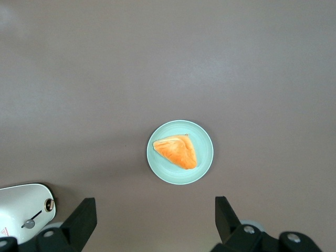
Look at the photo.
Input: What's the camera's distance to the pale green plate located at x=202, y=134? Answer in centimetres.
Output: 61.6
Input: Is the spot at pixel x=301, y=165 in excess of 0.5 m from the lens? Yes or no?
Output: Yes
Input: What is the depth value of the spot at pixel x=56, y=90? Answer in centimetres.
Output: 61.3
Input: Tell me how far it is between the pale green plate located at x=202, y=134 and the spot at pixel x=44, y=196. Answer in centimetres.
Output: 51.3
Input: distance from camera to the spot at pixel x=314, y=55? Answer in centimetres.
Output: 59.7
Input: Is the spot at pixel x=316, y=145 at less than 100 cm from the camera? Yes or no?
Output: Yes
